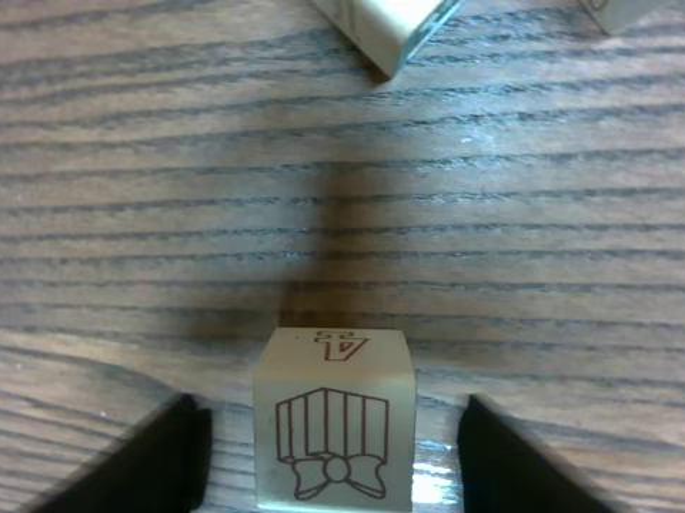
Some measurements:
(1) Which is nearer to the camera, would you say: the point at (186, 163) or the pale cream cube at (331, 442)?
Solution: The pale cream cube at (331, 442)
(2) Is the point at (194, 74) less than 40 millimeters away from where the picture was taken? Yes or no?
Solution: No
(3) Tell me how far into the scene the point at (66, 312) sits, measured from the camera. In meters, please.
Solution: 0.115 meters
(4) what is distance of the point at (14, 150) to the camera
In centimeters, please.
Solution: 11.0 centimeters
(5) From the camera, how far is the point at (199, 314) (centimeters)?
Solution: 11.4 centimeters
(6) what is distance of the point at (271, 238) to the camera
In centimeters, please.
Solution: 11.1 centimeters
